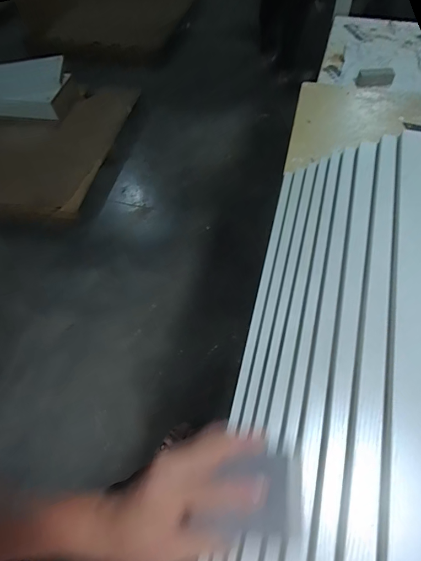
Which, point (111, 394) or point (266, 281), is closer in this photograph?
point (266, 281)

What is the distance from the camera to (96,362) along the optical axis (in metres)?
1.406

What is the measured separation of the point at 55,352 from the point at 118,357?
29.2 centimetres

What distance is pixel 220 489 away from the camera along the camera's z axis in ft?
0.879

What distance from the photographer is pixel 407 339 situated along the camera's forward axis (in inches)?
12.46

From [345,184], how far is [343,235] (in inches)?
3.44

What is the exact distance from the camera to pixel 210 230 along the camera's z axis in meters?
1.632

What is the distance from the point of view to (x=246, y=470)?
0.274 metres

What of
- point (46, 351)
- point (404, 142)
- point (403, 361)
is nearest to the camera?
point (403, 361)

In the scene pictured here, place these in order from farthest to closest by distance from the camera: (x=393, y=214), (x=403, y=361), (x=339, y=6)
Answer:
(x=339, y=6) > (x=393, y=214) > (x=403, y=361)

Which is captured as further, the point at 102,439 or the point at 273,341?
the point at 102,439

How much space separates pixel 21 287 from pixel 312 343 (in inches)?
62.39

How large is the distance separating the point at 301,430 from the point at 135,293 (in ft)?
4.333

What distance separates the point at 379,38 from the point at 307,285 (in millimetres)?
753

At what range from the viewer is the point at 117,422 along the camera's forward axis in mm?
1279

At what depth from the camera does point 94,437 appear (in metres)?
1.269

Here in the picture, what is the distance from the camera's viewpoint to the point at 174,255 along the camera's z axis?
162.8cm

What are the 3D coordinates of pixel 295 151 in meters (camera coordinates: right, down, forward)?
(0.150, -0.227, 0.597)

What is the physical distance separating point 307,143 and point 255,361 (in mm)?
420

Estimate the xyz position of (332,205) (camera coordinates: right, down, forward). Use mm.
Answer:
(165, -102, 460)

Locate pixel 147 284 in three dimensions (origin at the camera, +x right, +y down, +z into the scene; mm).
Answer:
(-294, 17, 1577)

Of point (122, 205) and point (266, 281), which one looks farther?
point (122, 205)

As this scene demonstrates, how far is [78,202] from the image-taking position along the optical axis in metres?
1.696
